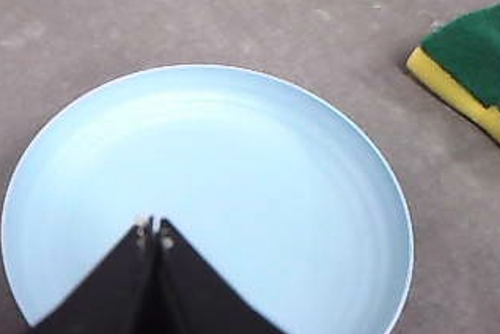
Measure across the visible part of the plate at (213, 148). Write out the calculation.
Physical span ~ 20.0 cm
Edge pixels: (13, 175), (410, 241)
Apparent span = sqrt((410 - 13)**2 + (241 - 175)**2) = 402 px
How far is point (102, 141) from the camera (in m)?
0.404
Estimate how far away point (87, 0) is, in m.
0.507
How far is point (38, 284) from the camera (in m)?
0.348
